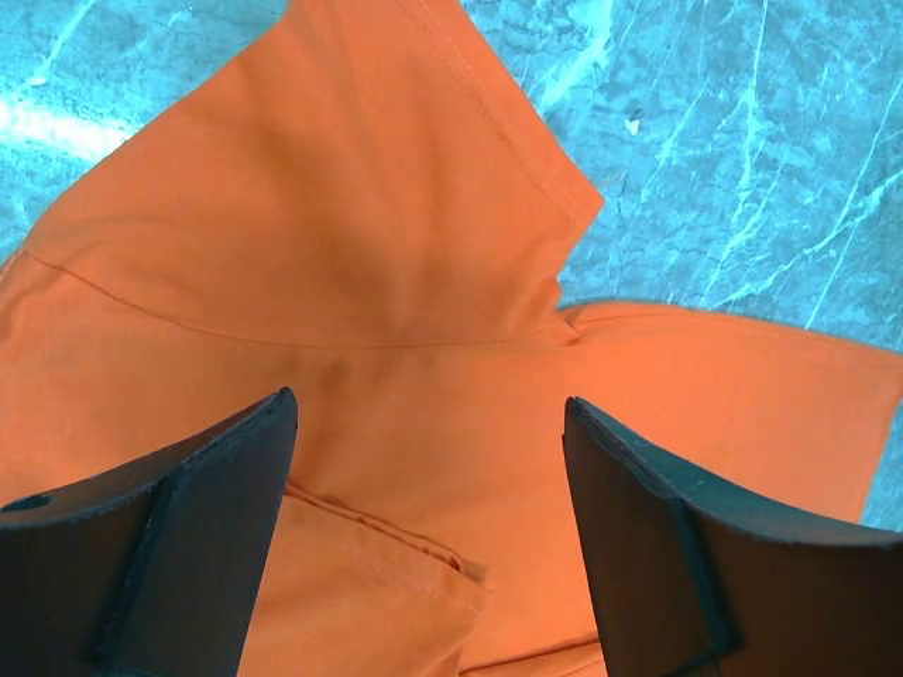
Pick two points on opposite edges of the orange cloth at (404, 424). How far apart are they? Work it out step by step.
Actual size ≈ 25.0 cm
Opposite edges: (255, 611), (592, 189)
Apparent size = √((592 - 255)² + (611 - 189)²) = 540 px
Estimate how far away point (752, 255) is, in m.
0.34
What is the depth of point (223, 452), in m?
0.10
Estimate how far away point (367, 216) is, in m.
0.23
